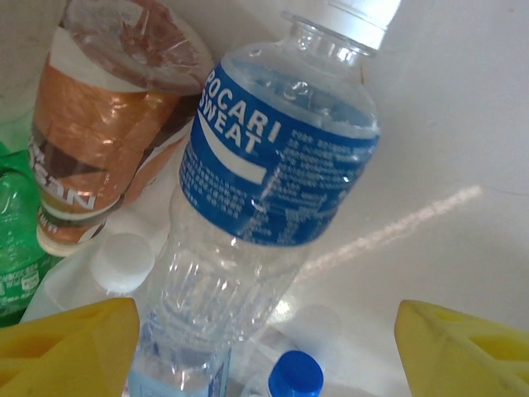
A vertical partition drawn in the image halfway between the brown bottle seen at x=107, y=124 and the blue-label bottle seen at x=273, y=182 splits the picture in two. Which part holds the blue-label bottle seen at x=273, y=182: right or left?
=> Right.
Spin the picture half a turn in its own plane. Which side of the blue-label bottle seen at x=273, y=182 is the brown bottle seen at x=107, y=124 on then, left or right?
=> Right.
